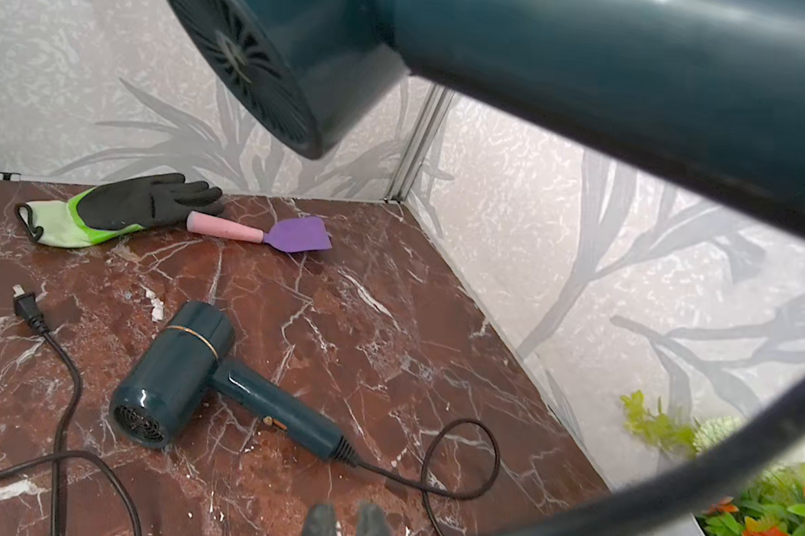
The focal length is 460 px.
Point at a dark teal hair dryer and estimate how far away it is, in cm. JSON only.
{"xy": [797, 75], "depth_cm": 5.8}
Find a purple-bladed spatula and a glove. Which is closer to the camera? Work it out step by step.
Purple-bladed spatula: at (294, 235), depth ≈ 67.0 cm
Glove: at (111, 210), depth ≈ 58.0 cm
Depths: 58.0 < 67.0
Closer: glove
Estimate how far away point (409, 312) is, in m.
0.654
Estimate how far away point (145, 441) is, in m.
0.398
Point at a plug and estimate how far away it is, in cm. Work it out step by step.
Position in the image: (24, 298)
Opposite edges: (17, 285), (38, 334)
Span in the image = √((38 − 17)² + (334 − 285)²) = 53 px
Physical span ≈ 4.9 cm
Depth = focal length × physical span / span in the image = 460 × 4.9 / 53 = 42.5 cm
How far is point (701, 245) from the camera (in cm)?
49.5
